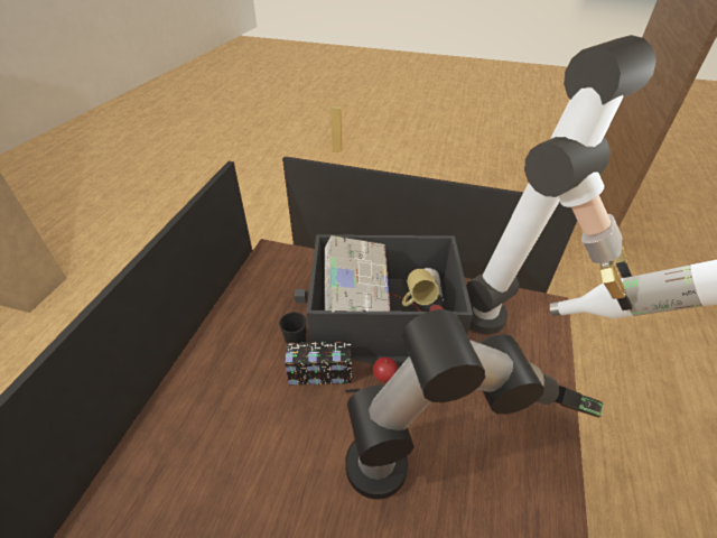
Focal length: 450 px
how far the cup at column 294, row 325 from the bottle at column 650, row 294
Measured point to point, the cup at column 294, row 325 and the bottle at column 650, row 294 are 80.9 cm apart.
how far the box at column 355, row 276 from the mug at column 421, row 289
Measured point to point, the box at column 355, row 276 and the mug at column 421, row 289 are 21.2 cm apart.
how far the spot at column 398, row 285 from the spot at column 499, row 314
Measured point to point, the spot at column 398, row 285 and the spot at column 499, row 314 are 30.9 cm apart.
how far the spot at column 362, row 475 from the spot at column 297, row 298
Measured point to point, the spot at column 362, row 475 and the spot at column 297, row 298 are 54.8 cm apart.
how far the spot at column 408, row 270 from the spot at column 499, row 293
Measured point to point, the spot at column 408, row 270 and the spot at column 499, row 293 are 30.9 cm apart.
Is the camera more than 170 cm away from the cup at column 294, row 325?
No
